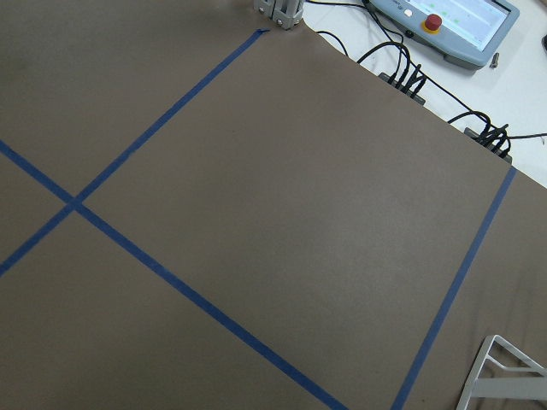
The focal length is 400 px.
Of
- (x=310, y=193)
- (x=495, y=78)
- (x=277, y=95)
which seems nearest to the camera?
(x=310, y=193)

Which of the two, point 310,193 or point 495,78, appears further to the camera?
point 495,78

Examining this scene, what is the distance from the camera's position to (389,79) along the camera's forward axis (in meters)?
0.658

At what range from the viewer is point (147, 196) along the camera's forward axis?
1.439ft

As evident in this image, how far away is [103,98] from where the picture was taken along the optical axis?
478 mm

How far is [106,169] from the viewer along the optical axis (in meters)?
0.442

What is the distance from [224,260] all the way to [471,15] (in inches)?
28.23

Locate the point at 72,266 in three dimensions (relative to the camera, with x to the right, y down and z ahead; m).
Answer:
(-0.202, 0.063, 0.395)

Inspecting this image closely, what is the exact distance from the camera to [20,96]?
1.510ft

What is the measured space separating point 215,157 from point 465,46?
1.836 feet

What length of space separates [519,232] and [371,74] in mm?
291

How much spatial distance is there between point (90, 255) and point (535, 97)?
0.822 m

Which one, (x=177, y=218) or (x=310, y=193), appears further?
(x=310, y=193)

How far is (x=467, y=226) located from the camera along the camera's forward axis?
1.627 ft

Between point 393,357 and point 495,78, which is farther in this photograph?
point 495,78

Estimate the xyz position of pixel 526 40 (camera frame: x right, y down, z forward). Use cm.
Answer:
(52.9, -34.3, 82.7)

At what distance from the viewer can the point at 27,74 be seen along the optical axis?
1.550 ft

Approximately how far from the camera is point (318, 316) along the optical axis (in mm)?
419

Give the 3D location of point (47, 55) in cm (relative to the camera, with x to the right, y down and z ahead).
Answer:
(-28.2, -18.3, 48.9)

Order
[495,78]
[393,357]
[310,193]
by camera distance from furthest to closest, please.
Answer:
1. [495,78]
2. [310,193]
3. [393,357]

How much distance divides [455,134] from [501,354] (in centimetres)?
28.9

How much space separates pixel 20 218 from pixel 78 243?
0.065m

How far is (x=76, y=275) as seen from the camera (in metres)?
0.392
